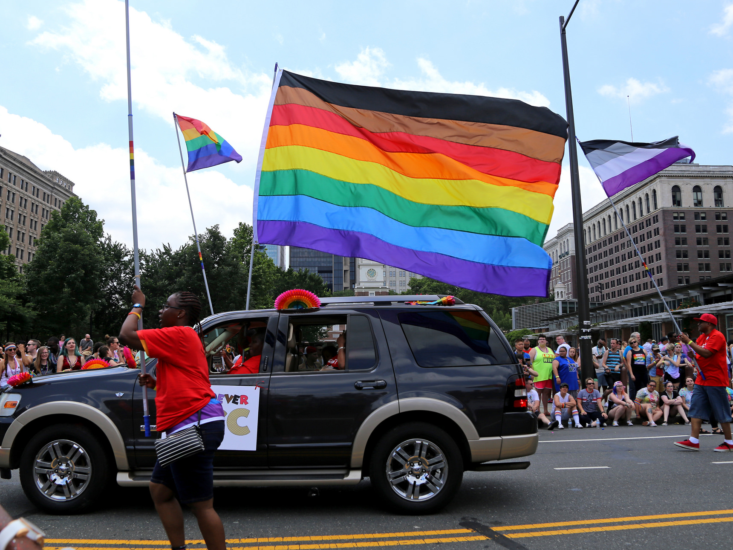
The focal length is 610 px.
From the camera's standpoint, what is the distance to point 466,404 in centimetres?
562

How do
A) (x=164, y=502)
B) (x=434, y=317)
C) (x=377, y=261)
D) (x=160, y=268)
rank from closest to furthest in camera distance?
(x=164, y=502), (x=434, y=317), (x=377, y=261), (x=160, y=268)

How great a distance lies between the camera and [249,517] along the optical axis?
553 centimetres

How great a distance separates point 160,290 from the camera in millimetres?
42031

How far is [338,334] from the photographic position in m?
6.23

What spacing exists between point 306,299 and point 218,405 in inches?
81.3

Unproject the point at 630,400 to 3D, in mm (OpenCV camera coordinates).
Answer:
(5884, 2787, 13714)

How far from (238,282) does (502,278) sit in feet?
127

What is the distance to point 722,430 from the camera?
9647 millimetres

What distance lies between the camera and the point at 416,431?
18.1ft

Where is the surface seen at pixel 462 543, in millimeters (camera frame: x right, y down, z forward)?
(737, 2073, 4729)

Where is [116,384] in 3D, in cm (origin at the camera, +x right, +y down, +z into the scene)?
(-228, 100, 555)

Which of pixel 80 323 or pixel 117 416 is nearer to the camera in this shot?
pixel 117 416

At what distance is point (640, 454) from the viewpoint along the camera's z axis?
8914mm

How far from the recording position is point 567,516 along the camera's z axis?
5.52 metres

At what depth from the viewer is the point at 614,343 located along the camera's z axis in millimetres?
14714

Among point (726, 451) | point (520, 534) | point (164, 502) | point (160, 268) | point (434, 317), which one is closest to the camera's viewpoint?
point (164, 502)

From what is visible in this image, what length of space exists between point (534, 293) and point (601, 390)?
8.30 m

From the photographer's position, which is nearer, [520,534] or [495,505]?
[520,534]

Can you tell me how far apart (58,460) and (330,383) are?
2539 mm

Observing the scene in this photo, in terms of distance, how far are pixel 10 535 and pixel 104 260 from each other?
47567 mm

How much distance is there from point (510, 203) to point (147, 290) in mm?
37583

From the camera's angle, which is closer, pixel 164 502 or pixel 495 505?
pixel 164 502
